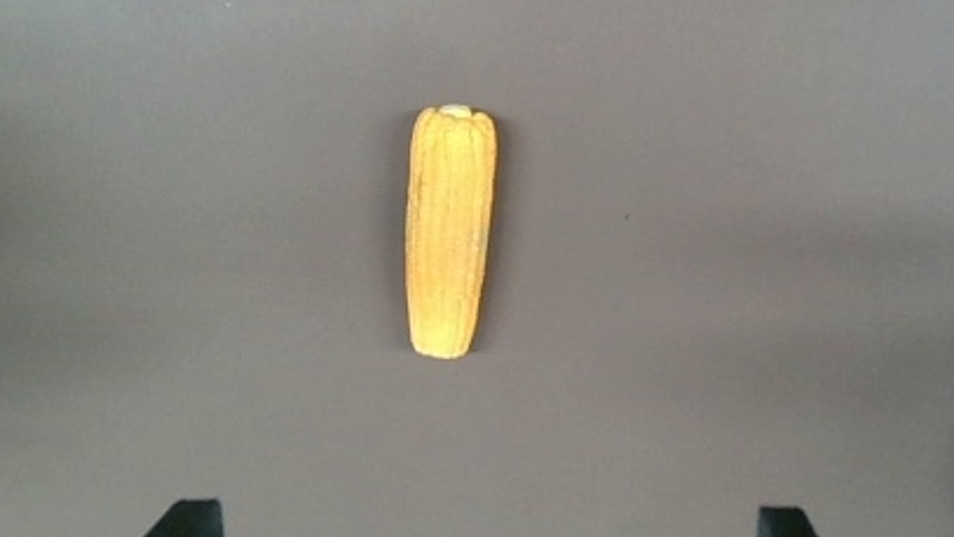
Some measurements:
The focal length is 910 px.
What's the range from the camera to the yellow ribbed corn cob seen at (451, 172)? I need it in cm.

52.8 cm

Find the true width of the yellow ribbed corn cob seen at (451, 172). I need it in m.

0.047 m

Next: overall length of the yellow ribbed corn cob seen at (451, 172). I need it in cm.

15.4 cm

